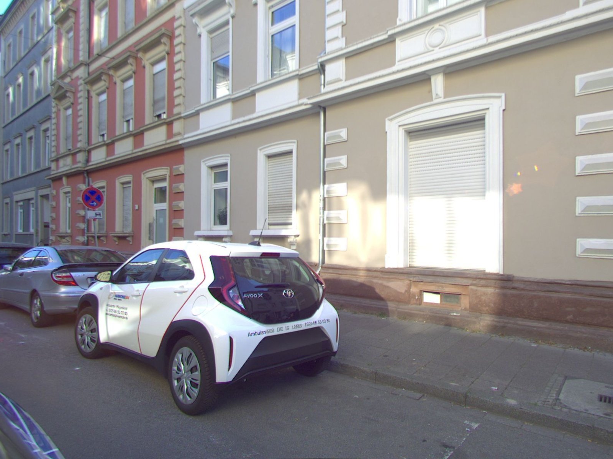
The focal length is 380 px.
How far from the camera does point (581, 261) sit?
4949 mm

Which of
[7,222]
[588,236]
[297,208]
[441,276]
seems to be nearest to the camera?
[588,236]

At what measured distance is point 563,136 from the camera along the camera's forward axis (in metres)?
5.07

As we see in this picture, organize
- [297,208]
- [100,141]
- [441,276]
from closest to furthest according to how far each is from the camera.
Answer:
[441,276]
[297,208]
[100,141]

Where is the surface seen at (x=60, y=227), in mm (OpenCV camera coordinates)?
(-11260, -109, 18071)

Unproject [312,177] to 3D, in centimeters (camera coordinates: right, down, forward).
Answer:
(13, -110, 833)

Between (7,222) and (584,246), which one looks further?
(7,222)

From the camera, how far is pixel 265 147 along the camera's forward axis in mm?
9316

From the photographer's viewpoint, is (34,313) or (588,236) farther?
(34,313)

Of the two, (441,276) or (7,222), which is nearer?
(441,276)

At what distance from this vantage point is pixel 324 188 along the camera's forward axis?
8033 millimetres

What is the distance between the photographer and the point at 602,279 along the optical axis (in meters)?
4.75

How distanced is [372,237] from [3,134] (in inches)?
1153

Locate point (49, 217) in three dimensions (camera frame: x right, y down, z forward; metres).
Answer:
(-12.57, -0.58, 19.31)

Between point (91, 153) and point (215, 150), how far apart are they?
8.49 metres

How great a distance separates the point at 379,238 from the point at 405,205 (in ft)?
2.47

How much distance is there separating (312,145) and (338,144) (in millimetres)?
899

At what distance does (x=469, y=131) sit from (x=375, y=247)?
2.51m

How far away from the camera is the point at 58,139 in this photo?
18.6m

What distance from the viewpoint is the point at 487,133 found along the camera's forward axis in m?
5.97

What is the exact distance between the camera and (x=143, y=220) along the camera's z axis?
13319mm

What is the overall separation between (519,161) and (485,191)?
0.74m

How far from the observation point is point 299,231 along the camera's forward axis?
8541mm
